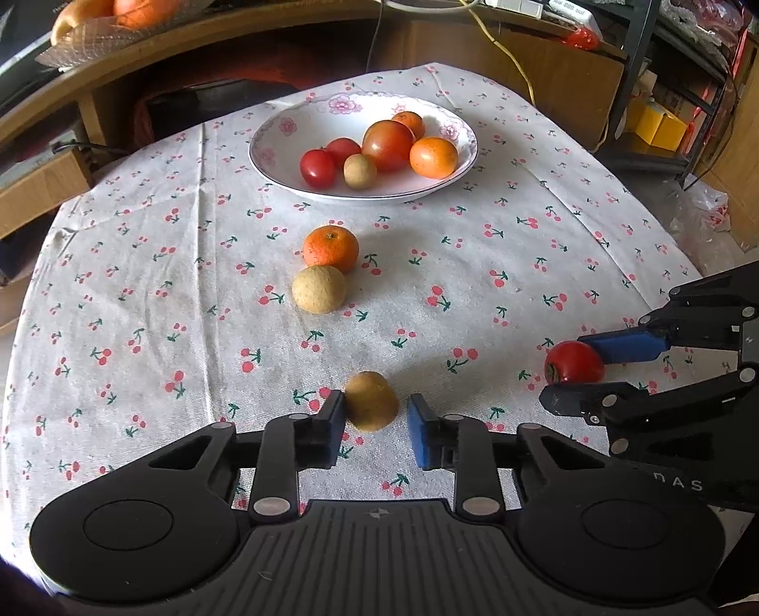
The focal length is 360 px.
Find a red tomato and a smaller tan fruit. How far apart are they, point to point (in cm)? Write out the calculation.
Red tomato: at (574, 362), depth: about 15.9 cm
Smaller tan fruit: at (371, 401), depth: about 14.5 cm
Difference across the image: about 10.3 cm
Depth difference = 15.9 - 14.5 = 1.4 cm
Distance = sqrt(difference across the image^2 + depth difference^2) = sqrt(10.3^2 + 1.4^2) = 10.4 cm
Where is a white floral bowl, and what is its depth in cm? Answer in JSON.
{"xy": [284, 142], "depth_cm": 27.5}
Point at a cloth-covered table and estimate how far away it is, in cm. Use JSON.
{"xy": [143, 284], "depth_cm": 20.7}
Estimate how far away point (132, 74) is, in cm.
30.1
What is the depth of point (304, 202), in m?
0.255
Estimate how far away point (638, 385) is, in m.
0.177
